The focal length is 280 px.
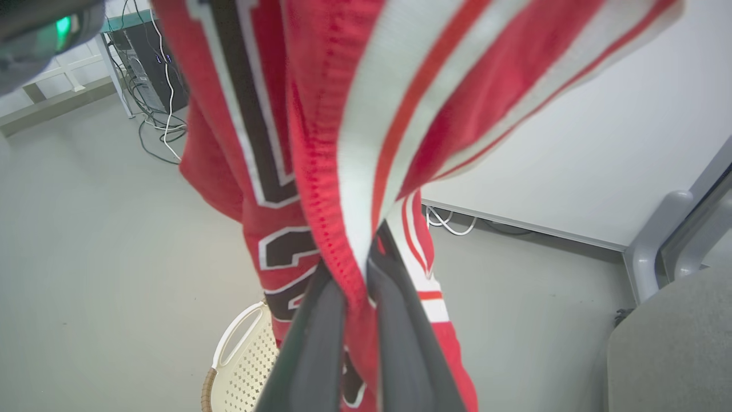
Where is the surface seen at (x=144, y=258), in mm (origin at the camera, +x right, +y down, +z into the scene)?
(-621, 155, 777)

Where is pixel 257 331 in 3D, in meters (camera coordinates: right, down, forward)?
(-0.179, 0.216, 0.469)

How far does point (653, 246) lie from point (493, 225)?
324 millimetres

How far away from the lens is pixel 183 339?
0.591 meters

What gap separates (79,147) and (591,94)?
2.065 m

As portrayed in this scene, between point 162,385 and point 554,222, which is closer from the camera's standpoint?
point 162,385

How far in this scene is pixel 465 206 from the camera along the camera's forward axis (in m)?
0.702

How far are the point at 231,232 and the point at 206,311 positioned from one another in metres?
0.249

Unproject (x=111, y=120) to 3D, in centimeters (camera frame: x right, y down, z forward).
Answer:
(-149.7, -49.5, 160.2)

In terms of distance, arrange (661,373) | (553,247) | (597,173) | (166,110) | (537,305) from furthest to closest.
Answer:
(166,110) → (553,247) → (537,305) → (597,173) → (661,373)

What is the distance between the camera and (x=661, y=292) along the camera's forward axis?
348mm

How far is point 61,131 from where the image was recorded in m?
1.569

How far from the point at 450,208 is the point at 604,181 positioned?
0.318 meters

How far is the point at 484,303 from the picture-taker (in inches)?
23.54

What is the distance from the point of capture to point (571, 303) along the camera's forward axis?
0.579 m

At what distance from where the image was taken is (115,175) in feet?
3.714

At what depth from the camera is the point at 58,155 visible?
4.401 feet

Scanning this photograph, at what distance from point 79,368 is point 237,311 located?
34.6cm

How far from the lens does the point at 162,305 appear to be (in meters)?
0.658

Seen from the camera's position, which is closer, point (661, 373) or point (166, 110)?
point (661, 373)

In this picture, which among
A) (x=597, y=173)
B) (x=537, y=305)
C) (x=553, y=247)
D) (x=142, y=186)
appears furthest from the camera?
(x=142, y=186)

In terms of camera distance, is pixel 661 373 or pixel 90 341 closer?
pixel 661 373

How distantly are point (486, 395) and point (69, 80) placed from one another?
2875mm
